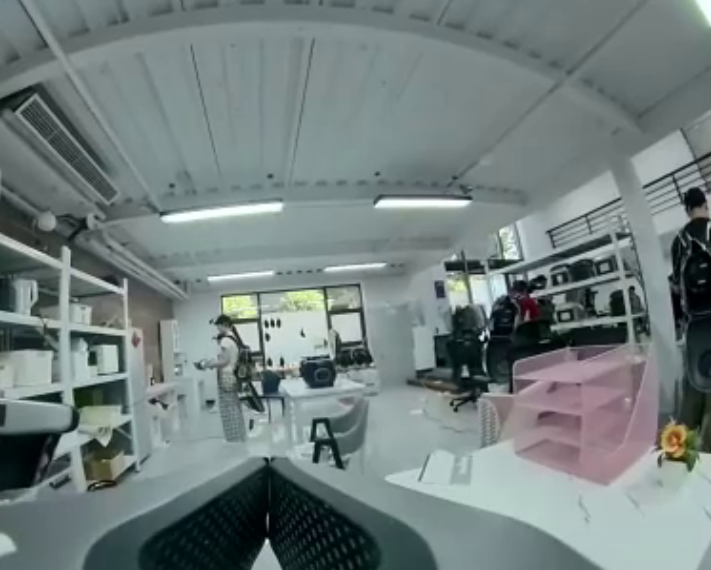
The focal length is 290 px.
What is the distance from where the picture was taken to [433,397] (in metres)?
4.745

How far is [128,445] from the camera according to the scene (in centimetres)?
193.6

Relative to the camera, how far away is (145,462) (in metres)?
2.141

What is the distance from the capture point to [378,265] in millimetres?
5591

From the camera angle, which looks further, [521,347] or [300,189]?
[300,189]

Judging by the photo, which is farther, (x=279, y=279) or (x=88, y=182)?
(x=279, y=279)

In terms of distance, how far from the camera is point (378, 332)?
5656 mm

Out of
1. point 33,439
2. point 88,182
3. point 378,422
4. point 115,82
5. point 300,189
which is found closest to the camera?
point 33,439

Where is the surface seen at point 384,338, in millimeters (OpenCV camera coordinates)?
(574, 1025, 5667)

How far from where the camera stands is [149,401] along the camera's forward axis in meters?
2.798

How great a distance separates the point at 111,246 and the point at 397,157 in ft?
10.878

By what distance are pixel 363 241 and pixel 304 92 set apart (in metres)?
3.402

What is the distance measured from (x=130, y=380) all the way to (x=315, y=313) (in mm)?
3349

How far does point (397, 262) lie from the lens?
18.989 feet

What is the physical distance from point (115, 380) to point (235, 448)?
1.590 meters

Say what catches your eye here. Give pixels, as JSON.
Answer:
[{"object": "organizer", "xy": [586, 405]}]

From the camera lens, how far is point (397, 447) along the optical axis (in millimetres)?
2794

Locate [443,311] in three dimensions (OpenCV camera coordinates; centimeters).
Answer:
(181.1, 52.4, 606.1)
